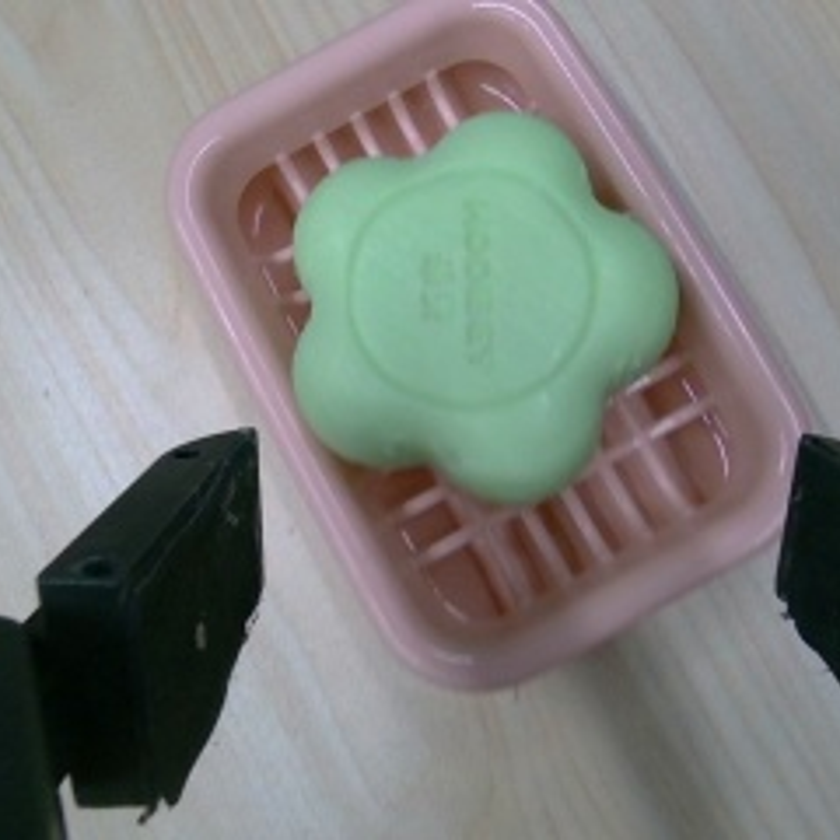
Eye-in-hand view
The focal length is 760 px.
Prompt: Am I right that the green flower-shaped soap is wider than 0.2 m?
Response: No.

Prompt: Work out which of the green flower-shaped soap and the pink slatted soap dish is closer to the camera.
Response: the green flower-shaped soap

